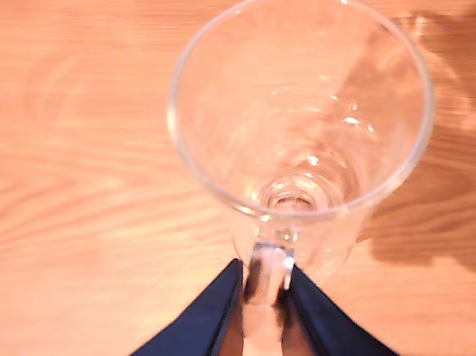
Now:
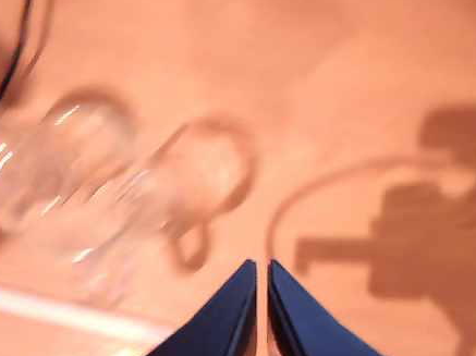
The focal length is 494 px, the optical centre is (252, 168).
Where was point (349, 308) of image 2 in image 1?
hidden
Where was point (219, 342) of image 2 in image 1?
on the gripper
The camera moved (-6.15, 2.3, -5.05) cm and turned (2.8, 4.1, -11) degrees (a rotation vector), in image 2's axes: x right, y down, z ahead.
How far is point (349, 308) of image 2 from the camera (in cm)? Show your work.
Match in image 1: hidden, so can't triangulate
Depth ~ 30.2 cm
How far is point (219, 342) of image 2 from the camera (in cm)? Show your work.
Match in image 1: it moves with the camera, so can't triangulate
Depth ~ 8.8 cm
